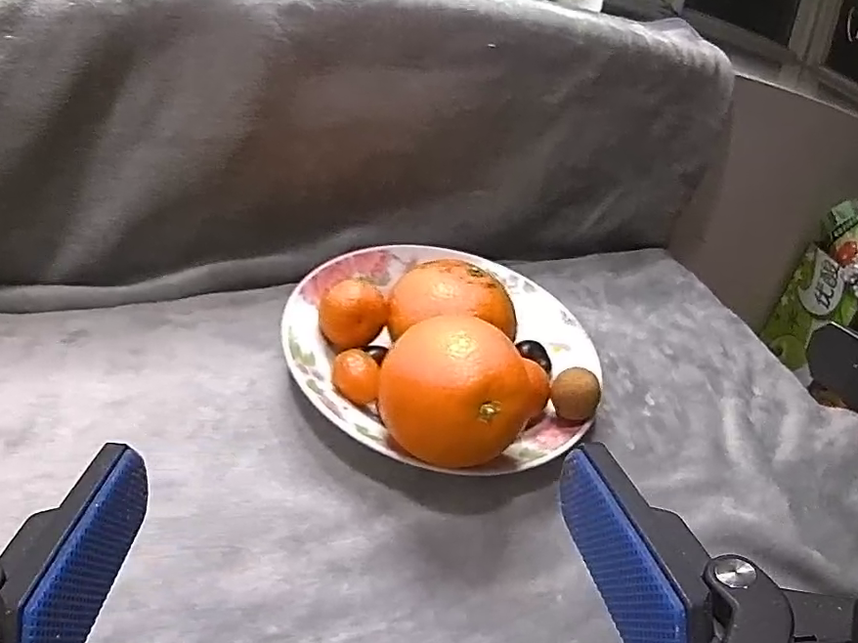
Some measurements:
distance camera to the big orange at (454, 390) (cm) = 22
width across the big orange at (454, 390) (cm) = 6
